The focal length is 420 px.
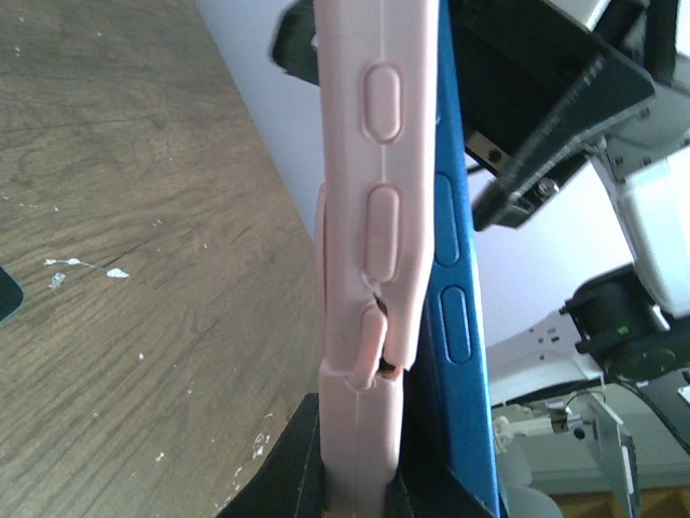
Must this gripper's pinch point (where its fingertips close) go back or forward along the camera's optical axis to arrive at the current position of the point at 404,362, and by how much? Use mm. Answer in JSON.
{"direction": "back", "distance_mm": 39}

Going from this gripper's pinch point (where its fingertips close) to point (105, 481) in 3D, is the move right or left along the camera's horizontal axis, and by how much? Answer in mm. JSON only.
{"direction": "left", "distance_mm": 162}

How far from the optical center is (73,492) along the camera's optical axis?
257 millimetres

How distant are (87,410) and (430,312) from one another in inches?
11.85

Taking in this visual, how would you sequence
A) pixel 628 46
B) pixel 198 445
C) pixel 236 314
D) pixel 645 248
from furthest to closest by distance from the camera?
1. pixel 236 314
2. pixel 198 445
3. pixel 645 248
4. pixel 628 46

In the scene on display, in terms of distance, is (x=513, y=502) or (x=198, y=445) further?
(x=513, y=502)

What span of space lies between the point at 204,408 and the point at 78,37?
360mm

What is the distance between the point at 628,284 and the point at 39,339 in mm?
492

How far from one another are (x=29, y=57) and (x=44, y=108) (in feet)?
0.142

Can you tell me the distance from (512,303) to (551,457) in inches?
73.98

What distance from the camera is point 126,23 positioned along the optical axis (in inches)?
18.07

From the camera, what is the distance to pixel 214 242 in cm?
47.7

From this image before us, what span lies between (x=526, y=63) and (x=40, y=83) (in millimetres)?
365

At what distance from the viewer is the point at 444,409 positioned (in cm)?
6.8

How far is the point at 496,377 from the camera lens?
0.460m

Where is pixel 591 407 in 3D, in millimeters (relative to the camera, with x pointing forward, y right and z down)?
(924, 535, 319)

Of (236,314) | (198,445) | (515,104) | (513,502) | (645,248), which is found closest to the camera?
(515,104)

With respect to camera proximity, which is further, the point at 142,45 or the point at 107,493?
the point at 142,45

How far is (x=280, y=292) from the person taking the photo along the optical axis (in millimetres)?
581

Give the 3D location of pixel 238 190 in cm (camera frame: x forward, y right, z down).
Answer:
(56.8, -14.9, -9.7)

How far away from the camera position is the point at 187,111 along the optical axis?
1.682ft

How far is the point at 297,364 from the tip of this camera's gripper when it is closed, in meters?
0.479

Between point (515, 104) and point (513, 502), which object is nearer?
point (515, 104)

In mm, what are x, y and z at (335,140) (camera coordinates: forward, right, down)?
(47, -2, -14)

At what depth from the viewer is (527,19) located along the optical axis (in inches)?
5.80

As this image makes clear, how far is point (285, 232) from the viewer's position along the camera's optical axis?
0.658 m

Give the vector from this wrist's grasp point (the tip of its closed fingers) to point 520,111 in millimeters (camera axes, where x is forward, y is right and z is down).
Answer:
(73, 68, -95)
